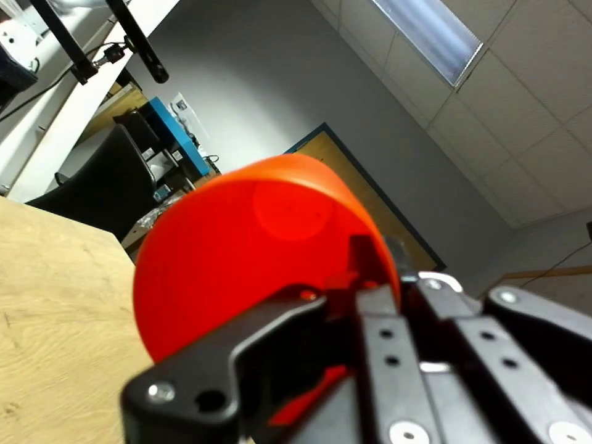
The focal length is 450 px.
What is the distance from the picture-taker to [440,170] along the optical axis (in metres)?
4.06

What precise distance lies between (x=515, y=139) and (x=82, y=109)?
2.93 m

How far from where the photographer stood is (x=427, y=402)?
7.6cm

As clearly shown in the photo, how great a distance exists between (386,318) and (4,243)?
566 mm

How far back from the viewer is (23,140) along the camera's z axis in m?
2.67

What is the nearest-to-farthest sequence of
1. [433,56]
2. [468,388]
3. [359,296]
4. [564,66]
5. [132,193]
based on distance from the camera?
[468,388] → [359,296] → [132,193] → [564,66] → [433,56]

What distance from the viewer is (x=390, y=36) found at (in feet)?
11.99

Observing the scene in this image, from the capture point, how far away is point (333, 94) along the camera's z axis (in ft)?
13.80

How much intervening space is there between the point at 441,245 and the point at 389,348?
401.9 cm

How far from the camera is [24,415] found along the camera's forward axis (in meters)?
0.37

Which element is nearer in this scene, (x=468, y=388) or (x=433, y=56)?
(x=468, y=388)

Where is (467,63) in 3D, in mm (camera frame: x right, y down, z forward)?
(1148, -1060, 3060)

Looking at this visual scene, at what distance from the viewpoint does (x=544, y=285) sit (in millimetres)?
2559

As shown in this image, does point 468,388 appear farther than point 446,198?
No

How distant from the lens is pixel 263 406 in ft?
0.35

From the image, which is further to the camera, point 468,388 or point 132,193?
point 132,193

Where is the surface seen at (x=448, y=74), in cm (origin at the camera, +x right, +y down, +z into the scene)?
(111.3, -108.0, 333.5)

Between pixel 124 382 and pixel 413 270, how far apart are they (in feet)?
1.70

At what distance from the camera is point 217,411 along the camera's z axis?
8.7 centimetres

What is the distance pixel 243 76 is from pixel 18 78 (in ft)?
8.17

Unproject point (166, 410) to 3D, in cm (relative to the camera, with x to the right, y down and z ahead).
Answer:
(-2.3, 3.4, 8.1)

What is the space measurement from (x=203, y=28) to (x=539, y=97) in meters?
3.04

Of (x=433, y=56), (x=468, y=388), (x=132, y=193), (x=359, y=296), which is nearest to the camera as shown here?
(x=468, y=388)
